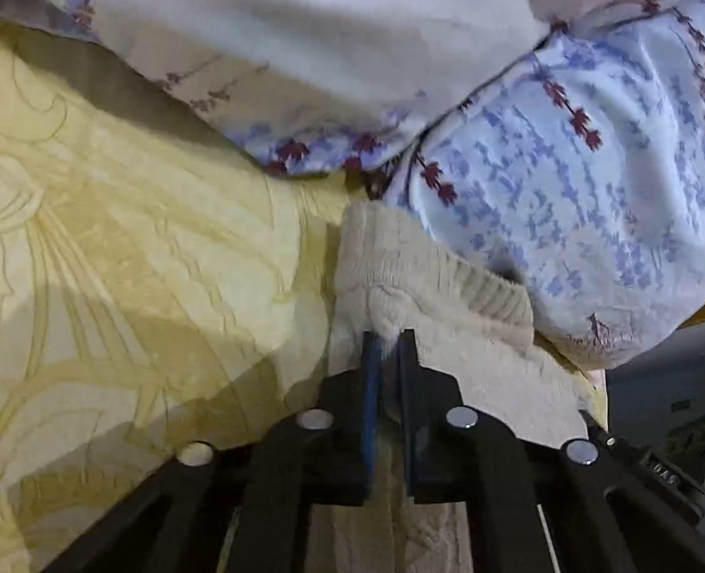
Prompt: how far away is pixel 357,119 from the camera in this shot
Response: 11.6 centimeters.

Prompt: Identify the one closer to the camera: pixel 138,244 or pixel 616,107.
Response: Pixel 138,244.

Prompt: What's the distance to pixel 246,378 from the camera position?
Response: 11.5 centimeters.

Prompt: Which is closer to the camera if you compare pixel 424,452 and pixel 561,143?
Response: Pixel 424,452.

